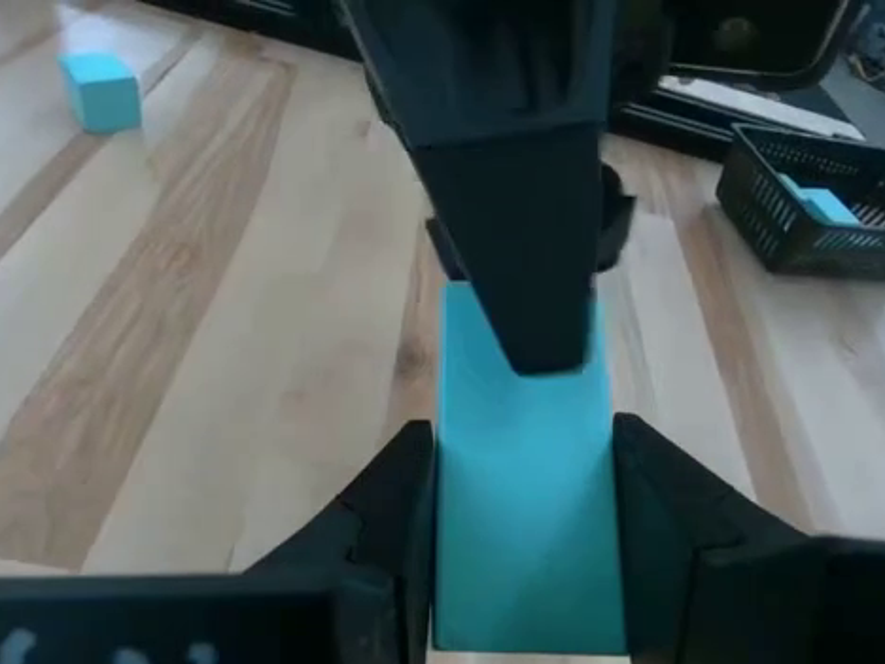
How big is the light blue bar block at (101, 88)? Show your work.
True span ≈ 4.1 cm
Opposite edges: (94, 53), (110, 130)
Span in pixels = √((110 - 94)² + (130 - 53)²) = 79 px
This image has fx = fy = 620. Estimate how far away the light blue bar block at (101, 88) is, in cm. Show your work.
Depth = focal length × true span / span in pixels = 620 × 4.1 / 79 = 32.2 cm
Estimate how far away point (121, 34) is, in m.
0.42
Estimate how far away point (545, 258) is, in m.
0.09
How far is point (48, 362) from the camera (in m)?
0.24
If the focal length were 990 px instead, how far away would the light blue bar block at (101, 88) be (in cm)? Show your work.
Depth = focal length × true span / span in pixels = 990 × 4.1 / 79 = 51.4 cm
